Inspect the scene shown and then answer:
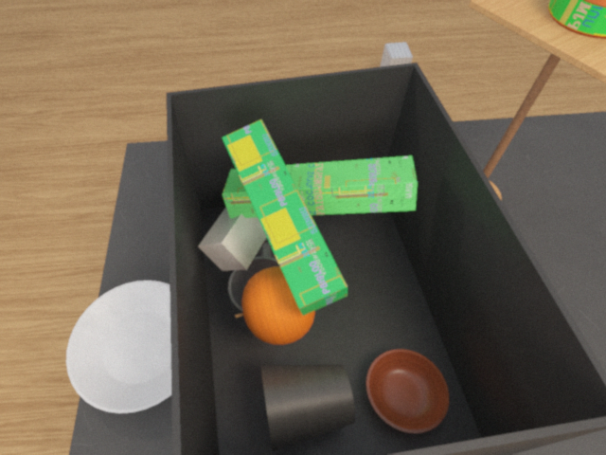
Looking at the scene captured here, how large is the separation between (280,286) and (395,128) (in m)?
0.308

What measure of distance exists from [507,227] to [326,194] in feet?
0.568

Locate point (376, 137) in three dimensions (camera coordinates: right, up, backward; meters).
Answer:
(0.102, 0.126, -0.596)

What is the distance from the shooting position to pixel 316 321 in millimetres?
547

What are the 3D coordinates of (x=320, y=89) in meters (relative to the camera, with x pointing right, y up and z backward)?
(0.021, 0.167, -0.507)

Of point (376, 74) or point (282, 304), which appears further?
point (376, 74)

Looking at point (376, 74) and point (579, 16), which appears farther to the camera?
point (376, 74)

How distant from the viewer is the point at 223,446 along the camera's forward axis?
18.00 inches

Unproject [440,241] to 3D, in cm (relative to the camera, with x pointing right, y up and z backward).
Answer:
(16.1, -1.6, -50.7)

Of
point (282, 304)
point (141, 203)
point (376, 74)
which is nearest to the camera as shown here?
point (282, 304)

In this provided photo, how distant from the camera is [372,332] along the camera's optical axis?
1.783 feet

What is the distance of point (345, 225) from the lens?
638 millimetres

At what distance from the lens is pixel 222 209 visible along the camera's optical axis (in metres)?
0.646

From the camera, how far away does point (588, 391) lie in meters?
0.319

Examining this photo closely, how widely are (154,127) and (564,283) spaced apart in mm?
1580

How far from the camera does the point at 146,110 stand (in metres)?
1.787

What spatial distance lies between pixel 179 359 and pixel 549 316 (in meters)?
0.290

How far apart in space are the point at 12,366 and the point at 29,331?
10.7 cm

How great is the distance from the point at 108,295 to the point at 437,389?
0.425 m

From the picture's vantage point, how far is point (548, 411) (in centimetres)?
36.5

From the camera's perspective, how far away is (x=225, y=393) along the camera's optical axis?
489 mm

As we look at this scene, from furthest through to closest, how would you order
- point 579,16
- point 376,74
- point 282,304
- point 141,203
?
point 141,203
point 376,74
point 579,16
point 282,304
